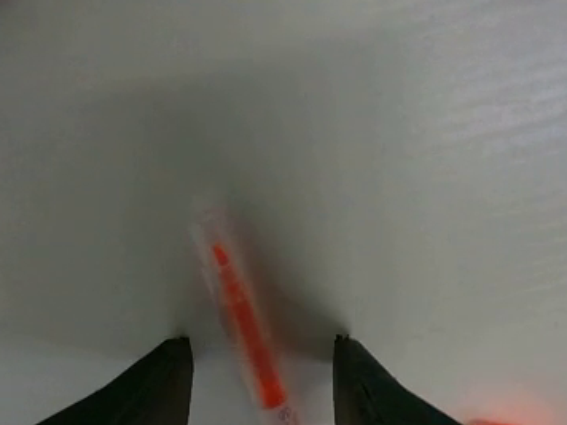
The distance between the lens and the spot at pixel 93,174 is 12 centimetres.
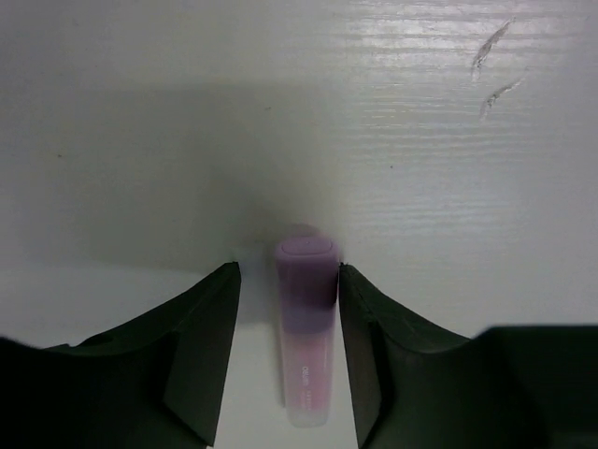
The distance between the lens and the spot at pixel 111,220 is 13 centimetres.
